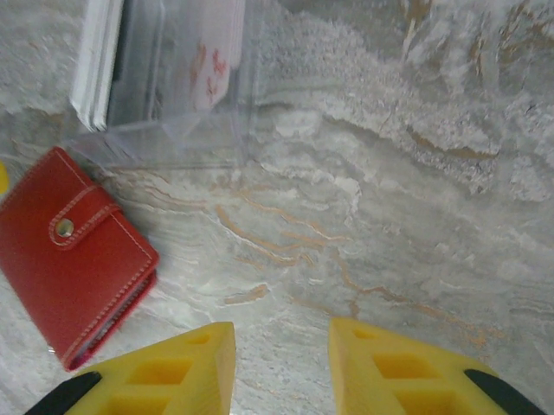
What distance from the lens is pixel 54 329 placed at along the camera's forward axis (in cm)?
17.8

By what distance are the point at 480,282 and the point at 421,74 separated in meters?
0.100

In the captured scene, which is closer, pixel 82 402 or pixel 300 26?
pixel 82 402

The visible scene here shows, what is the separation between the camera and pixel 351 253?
15.9cm

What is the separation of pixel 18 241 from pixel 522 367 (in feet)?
0.846

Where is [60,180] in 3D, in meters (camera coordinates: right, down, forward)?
(-0.126, -0.016, 0.194)

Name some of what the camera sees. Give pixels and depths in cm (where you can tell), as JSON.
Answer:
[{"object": "card holder", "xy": [74, 259], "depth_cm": 18.1}, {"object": "clear case", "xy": [186, 86]}]

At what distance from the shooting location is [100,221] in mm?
181

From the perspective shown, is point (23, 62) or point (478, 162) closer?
point (478, 162)

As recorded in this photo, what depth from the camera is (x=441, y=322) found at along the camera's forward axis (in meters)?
0.144

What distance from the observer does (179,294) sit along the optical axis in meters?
0.180

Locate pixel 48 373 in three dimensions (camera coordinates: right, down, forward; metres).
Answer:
(-0.134, 0.097, 0.195)

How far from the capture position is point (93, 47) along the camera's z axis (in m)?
0.151

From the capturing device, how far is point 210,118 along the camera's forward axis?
0.435ft

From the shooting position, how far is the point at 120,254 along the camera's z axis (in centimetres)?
17.6

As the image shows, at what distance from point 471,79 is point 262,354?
0.164 m

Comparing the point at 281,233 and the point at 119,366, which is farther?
the point at 281,233

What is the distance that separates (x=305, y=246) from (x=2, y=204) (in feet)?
0.609
